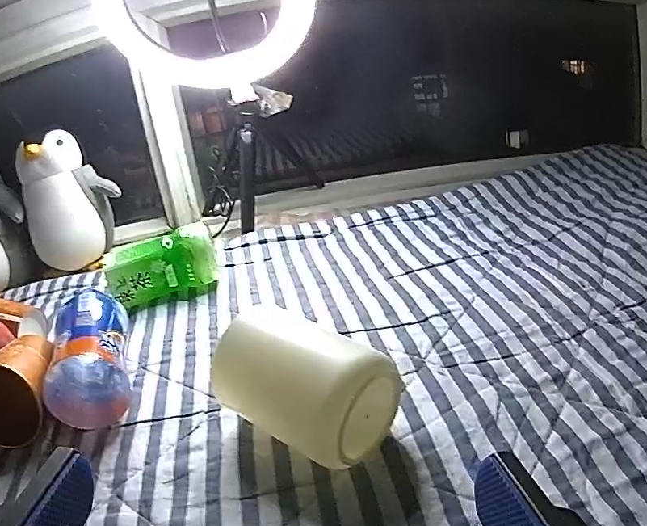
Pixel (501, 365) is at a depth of 0.332 meters.
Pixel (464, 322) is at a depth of 0.388 meters.
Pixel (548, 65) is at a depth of 0.754 meters.
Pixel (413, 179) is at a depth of 0.749 meters.
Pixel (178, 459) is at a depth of 0.287 meters.
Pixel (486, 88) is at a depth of 0.759 meters.
